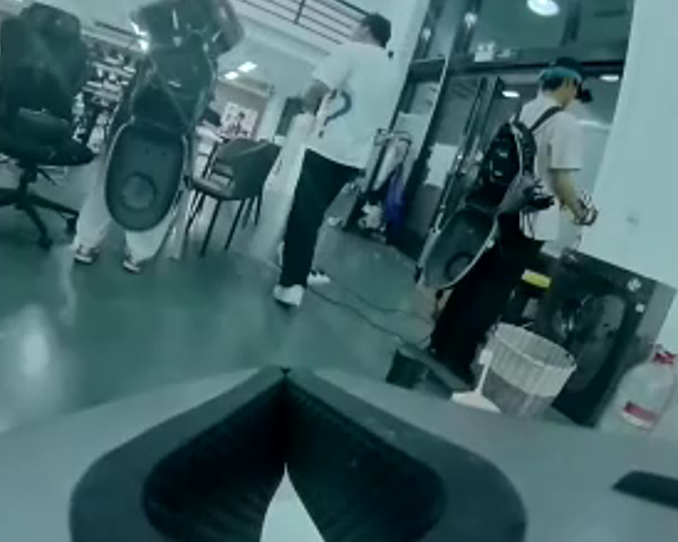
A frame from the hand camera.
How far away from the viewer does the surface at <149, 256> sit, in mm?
It's roughly 1658 mm from the lens.
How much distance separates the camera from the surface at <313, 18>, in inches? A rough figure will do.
That's 204 in.
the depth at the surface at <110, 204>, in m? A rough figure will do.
Close to 1.37 m.
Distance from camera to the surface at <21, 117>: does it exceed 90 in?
no
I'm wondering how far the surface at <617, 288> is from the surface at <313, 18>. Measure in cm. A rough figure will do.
It comes to 570 cm.
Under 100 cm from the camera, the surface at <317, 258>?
no
